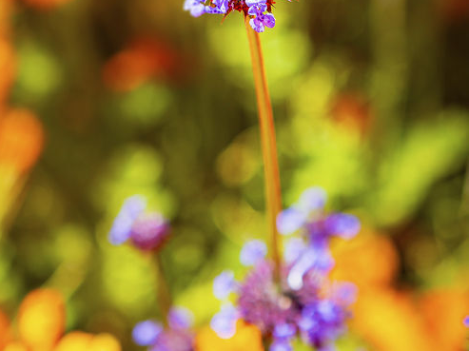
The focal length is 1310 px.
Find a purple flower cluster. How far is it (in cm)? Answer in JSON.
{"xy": [294, 284], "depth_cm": 26.0}
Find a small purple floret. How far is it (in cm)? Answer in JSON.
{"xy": [166, 342], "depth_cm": 28.9}
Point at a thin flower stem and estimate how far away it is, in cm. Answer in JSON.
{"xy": [267, 150], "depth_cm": 22.6}
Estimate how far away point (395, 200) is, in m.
0.43
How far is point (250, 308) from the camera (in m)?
0.26
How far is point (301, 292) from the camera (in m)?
0.26
